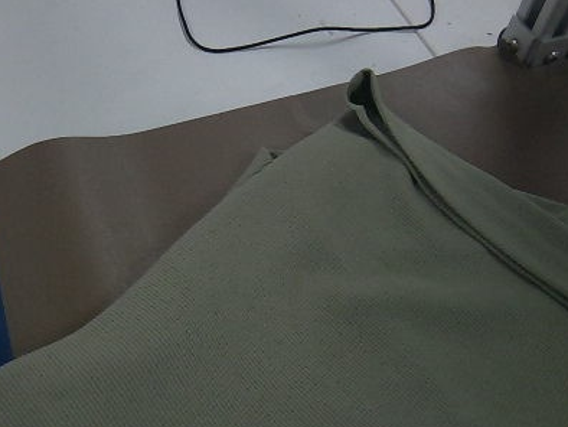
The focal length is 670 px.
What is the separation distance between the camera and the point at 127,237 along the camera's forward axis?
1.215ft

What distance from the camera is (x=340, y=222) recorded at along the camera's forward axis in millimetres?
389

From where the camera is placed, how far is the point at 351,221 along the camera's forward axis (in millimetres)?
390

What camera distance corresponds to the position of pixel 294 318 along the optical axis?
34.9cm

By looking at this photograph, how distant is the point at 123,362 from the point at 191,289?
5.3 cm

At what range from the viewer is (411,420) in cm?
32.1

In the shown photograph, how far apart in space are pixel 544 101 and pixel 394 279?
0.183 meters

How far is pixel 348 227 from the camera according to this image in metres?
0.387

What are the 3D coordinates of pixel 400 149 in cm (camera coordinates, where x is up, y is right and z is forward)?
(3.9, 7.1, 42.2)

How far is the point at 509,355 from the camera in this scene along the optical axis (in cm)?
34.7

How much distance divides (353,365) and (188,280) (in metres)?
0.097

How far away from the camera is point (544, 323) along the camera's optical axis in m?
0.360

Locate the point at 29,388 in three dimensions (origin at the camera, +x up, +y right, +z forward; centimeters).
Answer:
(-8.3, -12.0, 30.8)

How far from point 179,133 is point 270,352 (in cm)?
15.8

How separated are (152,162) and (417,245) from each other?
0.164 metres

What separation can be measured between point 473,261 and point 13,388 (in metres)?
0.250

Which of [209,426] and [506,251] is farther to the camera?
[506,251]

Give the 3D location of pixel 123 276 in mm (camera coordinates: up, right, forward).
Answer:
(-34, -87, 356)

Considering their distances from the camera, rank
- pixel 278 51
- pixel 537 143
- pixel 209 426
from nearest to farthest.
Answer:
pixel 209 426 < pixel 537 143 < pixel 278 51

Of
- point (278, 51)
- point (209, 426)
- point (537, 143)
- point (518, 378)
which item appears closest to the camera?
point (209, 426)

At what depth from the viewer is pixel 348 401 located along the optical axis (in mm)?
324

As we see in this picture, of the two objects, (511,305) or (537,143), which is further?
(537,143)
